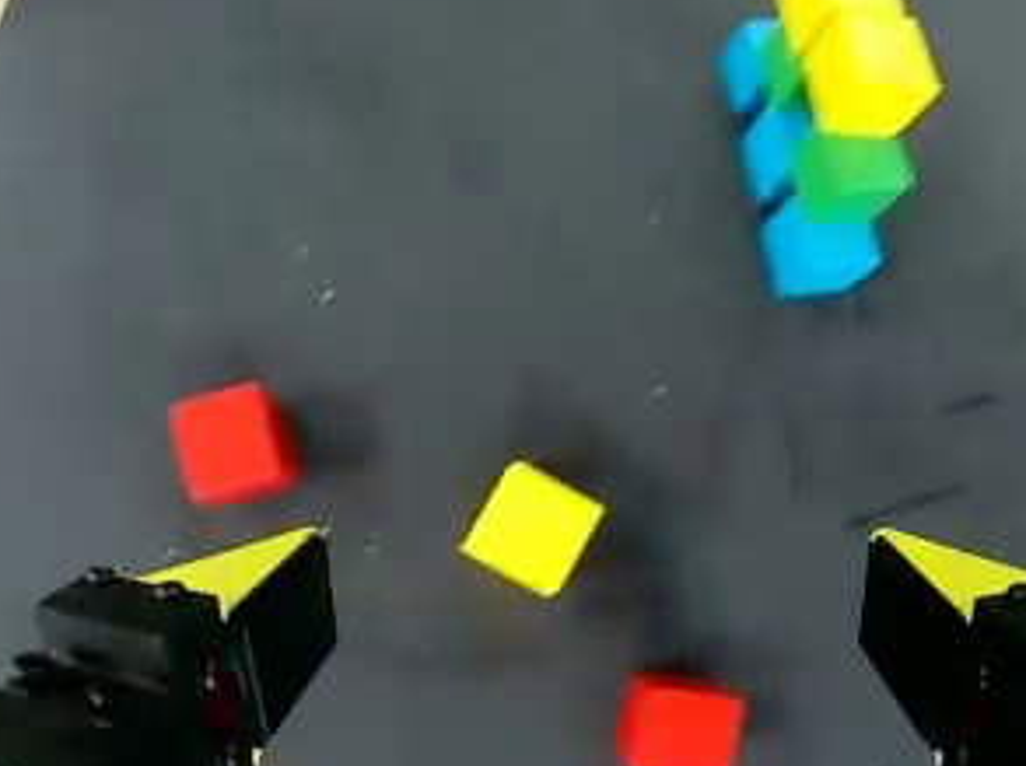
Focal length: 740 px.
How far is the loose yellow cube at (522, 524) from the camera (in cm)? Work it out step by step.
Actual size ≈ 3.4 cm
Endpoints: (484, 502), (584, 559)
Size in the image = √((584 − 484)² + (559 − 502)²) = 115 px
Distance = focal length × actual size / size in the image = 740 × 3.4 / 115 = 21.9 cm
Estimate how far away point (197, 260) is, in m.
0.240
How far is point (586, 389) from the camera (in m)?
0.255
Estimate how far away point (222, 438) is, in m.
0.194
